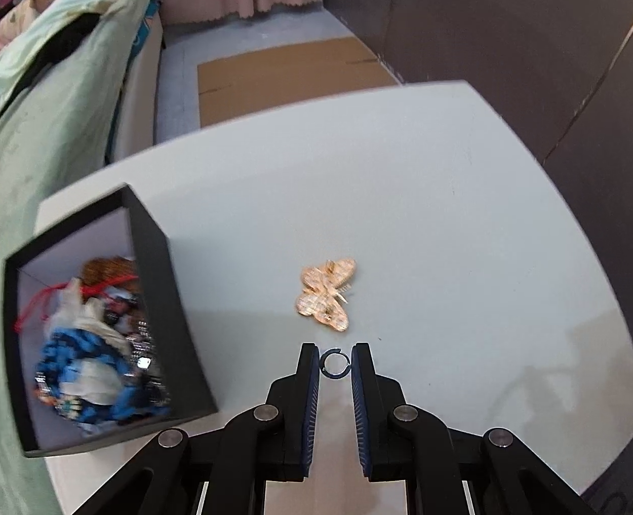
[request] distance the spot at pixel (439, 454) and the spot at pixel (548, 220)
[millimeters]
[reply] My estimate is 209 mm.
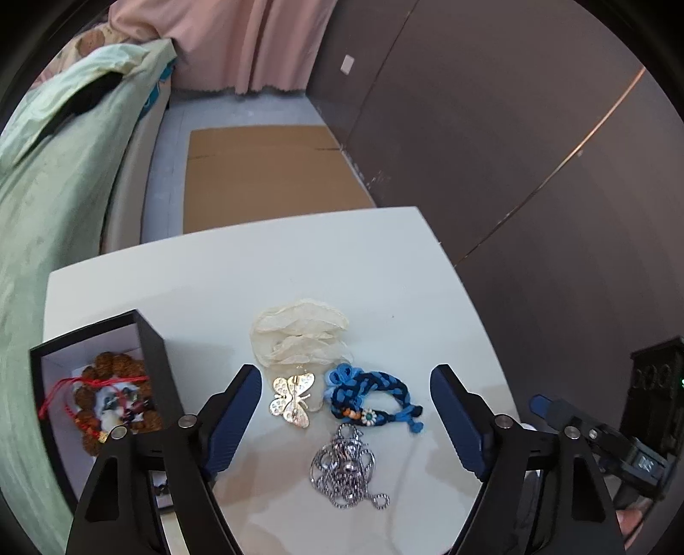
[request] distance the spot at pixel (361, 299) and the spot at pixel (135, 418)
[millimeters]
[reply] My estimate is 201 mm.
